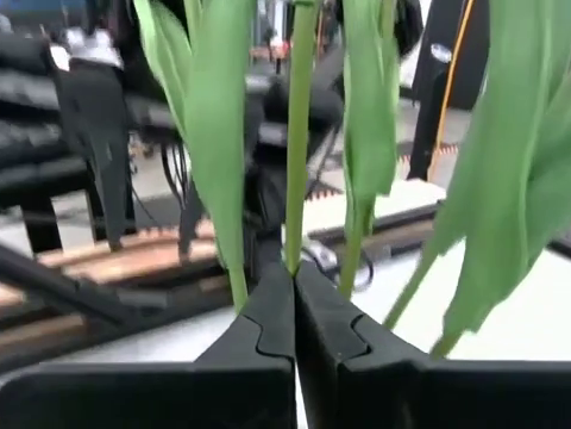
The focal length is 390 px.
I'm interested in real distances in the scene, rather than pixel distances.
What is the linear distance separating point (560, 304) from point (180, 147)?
1.403 feet

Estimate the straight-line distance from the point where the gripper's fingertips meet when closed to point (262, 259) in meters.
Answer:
0.272

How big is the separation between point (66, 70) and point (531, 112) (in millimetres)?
197

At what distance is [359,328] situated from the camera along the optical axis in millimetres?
69

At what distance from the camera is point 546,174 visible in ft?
0.284

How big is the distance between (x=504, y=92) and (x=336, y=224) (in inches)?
16.20

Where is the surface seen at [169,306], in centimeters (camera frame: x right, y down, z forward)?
(-10.1, 8.0, 32.7)

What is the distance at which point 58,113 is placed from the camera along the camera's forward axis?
0.195 m

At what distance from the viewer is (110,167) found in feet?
0.640

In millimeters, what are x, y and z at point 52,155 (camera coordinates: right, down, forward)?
(-324, -82, 508)

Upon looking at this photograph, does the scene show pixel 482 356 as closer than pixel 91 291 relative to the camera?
No

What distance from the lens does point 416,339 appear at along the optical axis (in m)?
0.351

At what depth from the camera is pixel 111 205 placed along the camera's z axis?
0.643 ft

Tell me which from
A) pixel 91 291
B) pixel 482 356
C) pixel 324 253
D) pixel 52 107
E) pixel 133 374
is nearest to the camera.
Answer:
pixel 133 374

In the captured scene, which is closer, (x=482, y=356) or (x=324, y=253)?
(x=482, y=356)

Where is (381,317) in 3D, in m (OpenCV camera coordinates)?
(0.089, 0.097, 0.368)

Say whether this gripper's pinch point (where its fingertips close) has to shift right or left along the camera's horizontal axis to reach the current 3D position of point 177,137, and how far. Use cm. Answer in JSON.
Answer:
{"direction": "left", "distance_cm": 6.5}

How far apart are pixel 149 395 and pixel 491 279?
0.088 m

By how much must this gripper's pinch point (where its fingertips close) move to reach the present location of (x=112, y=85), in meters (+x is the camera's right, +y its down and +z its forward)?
(-0.091, -0.086, 0.082)

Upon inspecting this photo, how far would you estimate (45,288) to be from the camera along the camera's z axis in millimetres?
262

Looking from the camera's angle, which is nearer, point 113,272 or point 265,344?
point 265,344

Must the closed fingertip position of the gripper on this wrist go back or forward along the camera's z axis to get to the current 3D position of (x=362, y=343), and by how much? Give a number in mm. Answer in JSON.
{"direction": "back", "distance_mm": 46}

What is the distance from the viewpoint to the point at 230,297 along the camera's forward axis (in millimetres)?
355

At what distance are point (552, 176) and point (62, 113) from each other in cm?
21.0

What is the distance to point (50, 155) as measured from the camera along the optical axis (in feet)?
1.660

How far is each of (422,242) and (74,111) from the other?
0.400m

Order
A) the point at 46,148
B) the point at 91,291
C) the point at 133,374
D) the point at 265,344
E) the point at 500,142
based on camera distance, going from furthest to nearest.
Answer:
the point at 46,148 → the point at 91,291 → the point at 500,142 → the point at 265,344 → the point at 133,374
